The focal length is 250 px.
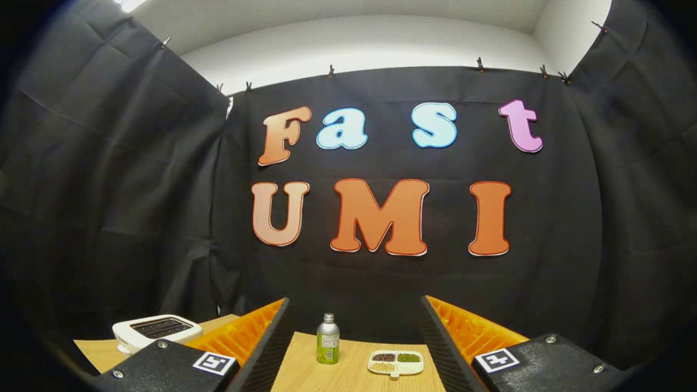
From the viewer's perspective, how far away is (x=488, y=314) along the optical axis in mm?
731

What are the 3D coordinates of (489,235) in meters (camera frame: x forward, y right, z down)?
(0.807, 0.513, 0.164)

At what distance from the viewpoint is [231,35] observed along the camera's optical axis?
5.990 ft

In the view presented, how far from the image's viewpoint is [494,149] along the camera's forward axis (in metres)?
0.87

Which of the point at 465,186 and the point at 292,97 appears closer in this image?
the point at 465,186

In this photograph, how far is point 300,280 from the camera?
3.297 feet

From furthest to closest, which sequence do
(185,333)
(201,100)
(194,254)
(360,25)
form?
(360,25), (201,100), (194,254), (185,333)

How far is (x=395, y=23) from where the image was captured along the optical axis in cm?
140.4

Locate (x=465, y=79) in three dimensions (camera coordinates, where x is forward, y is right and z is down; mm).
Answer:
(981, 545, -634)

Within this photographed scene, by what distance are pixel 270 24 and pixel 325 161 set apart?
6.085ft

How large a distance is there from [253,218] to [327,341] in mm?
785

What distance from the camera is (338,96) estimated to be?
3.898 ft

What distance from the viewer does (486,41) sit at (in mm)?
1180

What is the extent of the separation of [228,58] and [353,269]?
2.25 metres

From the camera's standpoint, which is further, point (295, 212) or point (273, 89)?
point (273, 89)

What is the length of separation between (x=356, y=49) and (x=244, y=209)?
1.32 meters

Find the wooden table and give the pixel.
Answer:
(351, 387)

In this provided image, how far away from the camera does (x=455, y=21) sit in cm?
129.6
